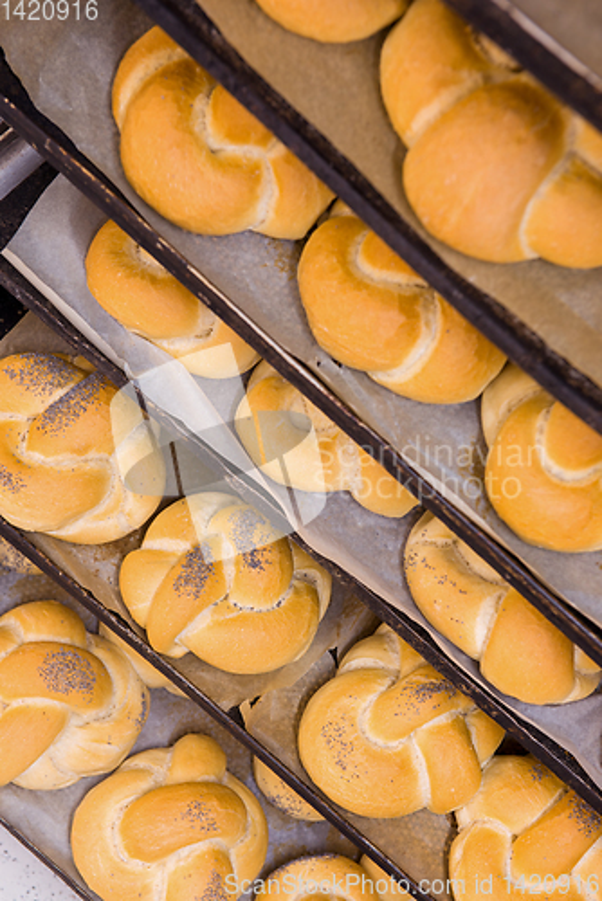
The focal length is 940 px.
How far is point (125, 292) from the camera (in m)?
0.458
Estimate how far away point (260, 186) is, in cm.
40.3
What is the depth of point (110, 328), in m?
0.485
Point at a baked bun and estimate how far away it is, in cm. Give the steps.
Position in the image: (206, 150)
Opposite edges: (118, 69), (301, 236)
Size in pixels = sqrt((301 - 118)^2 + (236 - 69)^2) = 248 px
True size ≈ 10.5 cm
Depth = focal length * true size / size in pixels = 940 * 10.5 / 248 = 39.8 cm
